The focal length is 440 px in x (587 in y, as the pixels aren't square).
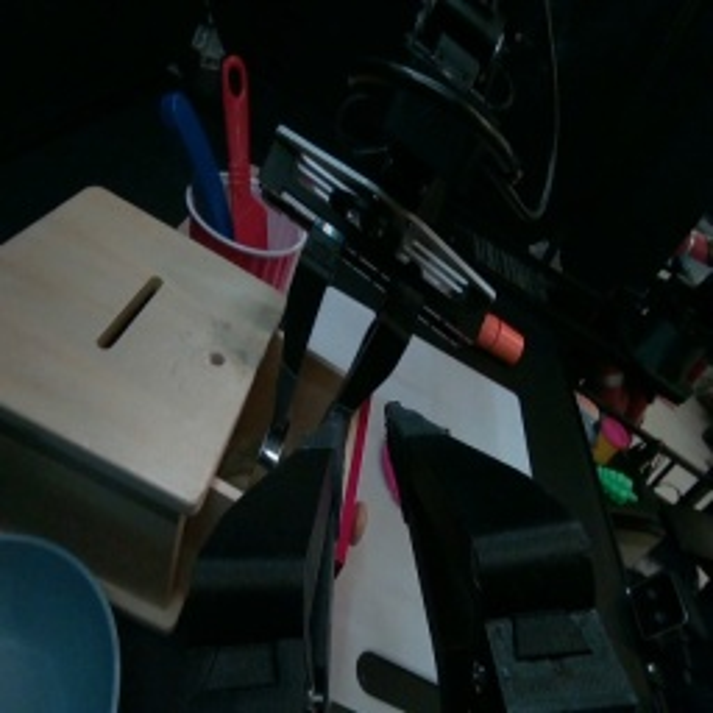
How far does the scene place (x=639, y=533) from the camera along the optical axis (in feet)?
2.39

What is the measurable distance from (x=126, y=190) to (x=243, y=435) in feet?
0.92

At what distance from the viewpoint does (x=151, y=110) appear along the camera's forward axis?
0.57 meters

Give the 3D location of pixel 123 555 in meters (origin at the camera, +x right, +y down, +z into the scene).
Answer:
(-0.114, 0.072, 0.211)

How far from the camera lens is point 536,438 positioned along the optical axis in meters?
0.48

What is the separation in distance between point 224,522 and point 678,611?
1.354ft

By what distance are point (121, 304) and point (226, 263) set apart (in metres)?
0.07

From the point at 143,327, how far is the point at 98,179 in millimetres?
299

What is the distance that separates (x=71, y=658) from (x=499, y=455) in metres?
0.36

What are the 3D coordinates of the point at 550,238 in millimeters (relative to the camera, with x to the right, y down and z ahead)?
(344, -160, 769)

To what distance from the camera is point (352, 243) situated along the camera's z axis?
0.22m

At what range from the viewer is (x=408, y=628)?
0.944 ft

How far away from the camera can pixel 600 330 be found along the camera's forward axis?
2.411 feet

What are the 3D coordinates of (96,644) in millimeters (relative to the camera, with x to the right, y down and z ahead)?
(-114, 94, 189)

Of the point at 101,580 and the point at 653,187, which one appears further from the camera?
the point at 653,187

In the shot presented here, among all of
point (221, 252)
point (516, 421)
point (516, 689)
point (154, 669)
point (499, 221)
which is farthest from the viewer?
point (499, 221)

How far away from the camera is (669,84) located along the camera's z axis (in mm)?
637

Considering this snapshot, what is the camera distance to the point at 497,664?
6.8cm

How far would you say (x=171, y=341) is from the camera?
0.22 meters

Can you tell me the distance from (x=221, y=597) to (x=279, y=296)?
0.21 m

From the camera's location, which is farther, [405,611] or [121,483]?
[405,611]

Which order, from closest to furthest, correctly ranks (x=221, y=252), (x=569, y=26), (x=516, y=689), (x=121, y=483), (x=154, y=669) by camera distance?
(x=516, y=689)
(x=121, y=483)
(x=154, y=669)
(x=221, y=252)
(x=569, y=26)

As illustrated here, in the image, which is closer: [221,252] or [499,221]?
[221,252]
